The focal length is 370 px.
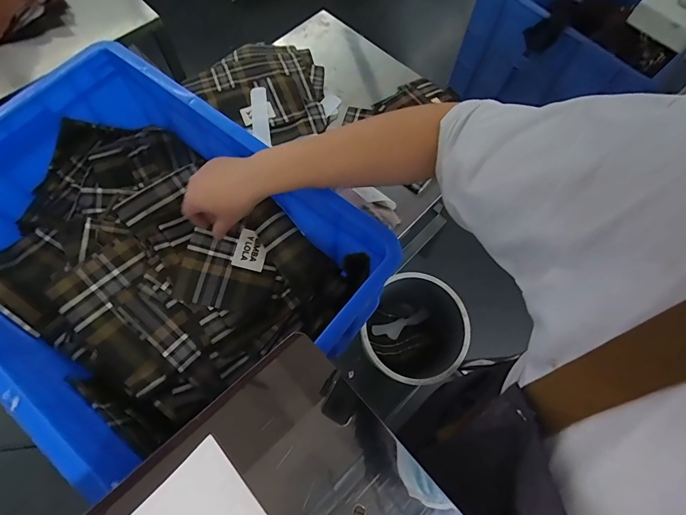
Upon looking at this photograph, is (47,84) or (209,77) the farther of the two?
(209,77)

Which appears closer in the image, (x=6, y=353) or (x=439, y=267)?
(x=6, y=353)

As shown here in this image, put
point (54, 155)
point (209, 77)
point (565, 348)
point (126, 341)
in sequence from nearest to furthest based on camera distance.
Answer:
point (565, 348) < point (126, 341) < point (54, 155) < point (209, 77)

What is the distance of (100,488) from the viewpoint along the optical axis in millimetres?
317

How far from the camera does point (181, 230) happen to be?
0.491m

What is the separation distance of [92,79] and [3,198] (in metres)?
0.210

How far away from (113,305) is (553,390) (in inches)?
18.41

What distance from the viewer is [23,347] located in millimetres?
421

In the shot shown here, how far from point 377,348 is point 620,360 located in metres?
0.874

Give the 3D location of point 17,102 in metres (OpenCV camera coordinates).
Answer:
(-0.422, -0.201, 0.477)

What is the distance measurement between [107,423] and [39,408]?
75 mm

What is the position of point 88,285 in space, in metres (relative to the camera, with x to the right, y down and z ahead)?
(-0.306, 0.034, 0.444)

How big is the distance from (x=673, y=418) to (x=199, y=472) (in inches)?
10.97

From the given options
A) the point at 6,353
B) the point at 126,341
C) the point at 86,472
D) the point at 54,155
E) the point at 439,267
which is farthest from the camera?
the point at 439,267

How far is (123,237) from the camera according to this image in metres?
0.477

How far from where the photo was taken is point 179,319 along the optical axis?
0.467 m

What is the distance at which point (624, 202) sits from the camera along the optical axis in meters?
0.192

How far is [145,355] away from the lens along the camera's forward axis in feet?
1.478

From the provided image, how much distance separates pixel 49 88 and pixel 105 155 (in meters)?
0.101

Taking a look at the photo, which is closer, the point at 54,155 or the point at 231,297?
the point at 231,297

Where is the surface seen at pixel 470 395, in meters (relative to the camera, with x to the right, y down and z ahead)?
(0.157, 0.169, 0.451)

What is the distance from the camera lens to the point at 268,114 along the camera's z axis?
70.6 cm

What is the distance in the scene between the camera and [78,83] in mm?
520
